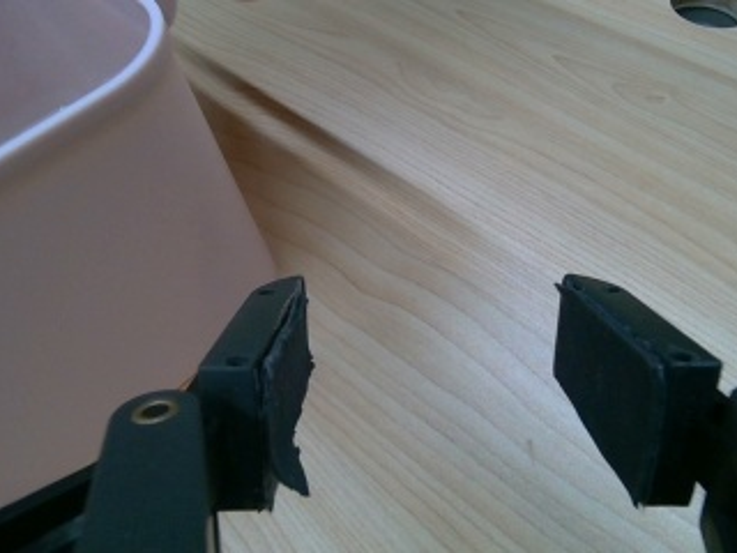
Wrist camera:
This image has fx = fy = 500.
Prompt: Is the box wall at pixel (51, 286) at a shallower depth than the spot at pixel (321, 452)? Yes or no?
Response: yes

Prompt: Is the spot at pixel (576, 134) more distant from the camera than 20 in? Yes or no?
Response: no

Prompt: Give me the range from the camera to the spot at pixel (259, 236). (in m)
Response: That's 0.198 m.

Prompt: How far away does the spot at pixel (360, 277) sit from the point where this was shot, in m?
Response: Its depth is about 0.228 m.

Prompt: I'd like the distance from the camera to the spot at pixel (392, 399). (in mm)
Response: It's 198 mm away.

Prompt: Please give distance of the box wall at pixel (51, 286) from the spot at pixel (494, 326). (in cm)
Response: Approximately 15.6 cm.

